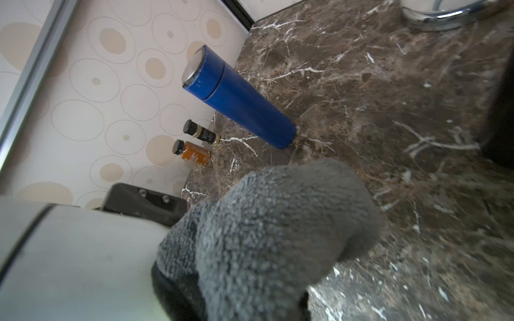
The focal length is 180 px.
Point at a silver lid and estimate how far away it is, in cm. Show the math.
Pixel: (190, 72)
Edge pixels: (183, 86), (203, 46)
Apparent size = sqrt((203 - 183)^2 + (86 - 46)^2) = 45 px
Physical size: about 5.8 cm
Depth = focal length * physical size / apparent size = 180 * 5.8 / 45 = 23.2 cm
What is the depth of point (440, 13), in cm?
24.2
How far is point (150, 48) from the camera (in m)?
0.547
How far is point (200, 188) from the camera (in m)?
0.571
